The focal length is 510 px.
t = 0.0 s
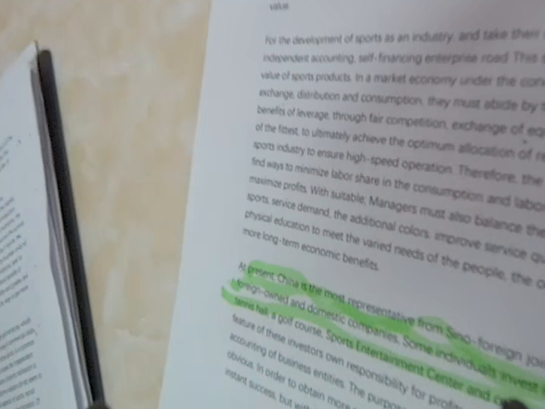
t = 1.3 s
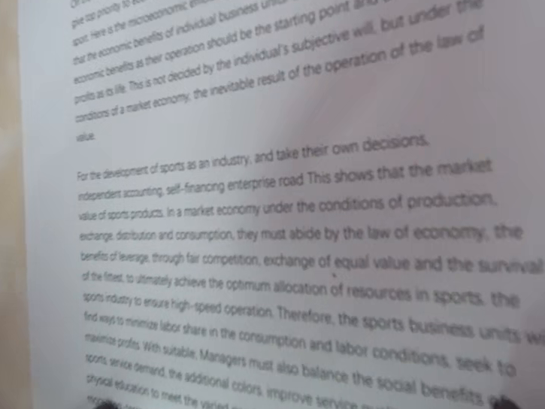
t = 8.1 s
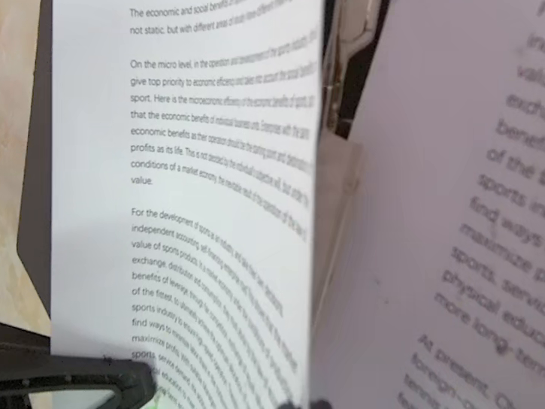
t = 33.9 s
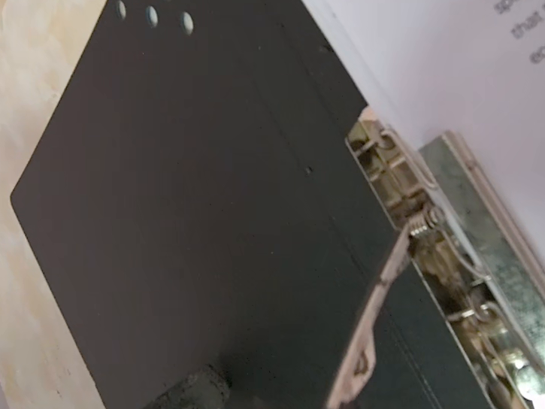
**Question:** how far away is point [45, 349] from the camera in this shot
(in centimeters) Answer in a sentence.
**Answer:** I'd estimate 38.0 centimetres.

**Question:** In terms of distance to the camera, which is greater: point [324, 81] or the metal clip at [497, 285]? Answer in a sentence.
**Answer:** I'd go with point [324, 81].

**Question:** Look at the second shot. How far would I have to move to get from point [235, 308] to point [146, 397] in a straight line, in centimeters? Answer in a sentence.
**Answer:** My estimate is 4.6 centimetres.

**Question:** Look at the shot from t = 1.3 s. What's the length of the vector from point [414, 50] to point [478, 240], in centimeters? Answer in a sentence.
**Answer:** It's about 4.1 centimetres.

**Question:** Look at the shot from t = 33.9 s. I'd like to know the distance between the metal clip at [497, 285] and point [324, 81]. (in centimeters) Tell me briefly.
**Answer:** Approximately 6.9 centimetres.

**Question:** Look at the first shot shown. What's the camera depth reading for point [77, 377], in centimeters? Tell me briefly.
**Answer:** About 25.7 centimetres.

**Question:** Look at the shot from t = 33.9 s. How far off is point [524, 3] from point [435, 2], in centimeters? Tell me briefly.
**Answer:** Straight line: 2.0 centimetres.

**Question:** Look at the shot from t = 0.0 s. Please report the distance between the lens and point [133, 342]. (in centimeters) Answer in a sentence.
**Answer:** Its depth is about 24.0 centimetres.

